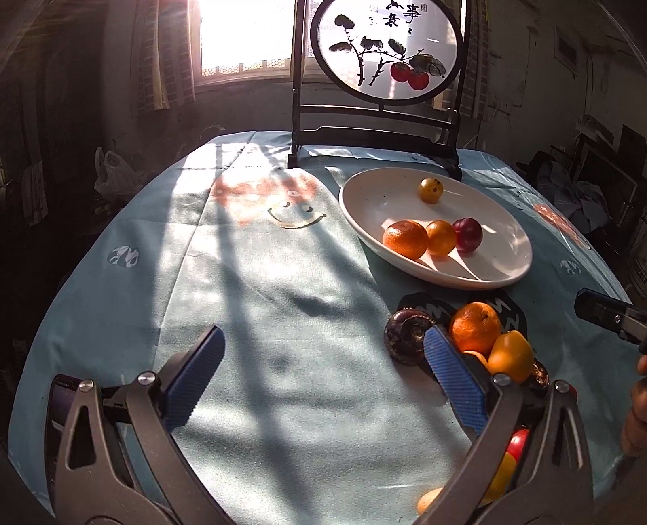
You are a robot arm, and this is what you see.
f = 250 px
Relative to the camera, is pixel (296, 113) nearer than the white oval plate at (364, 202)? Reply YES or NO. NO
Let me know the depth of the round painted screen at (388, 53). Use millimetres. around 351 millimetres
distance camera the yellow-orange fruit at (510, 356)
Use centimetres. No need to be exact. around 12 centimetres
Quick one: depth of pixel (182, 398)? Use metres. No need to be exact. around 0.06 metres
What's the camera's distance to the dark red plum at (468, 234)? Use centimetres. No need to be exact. around 24 centimetres
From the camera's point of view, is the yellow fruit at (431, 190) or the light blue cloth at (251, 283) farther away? the yellow fruit
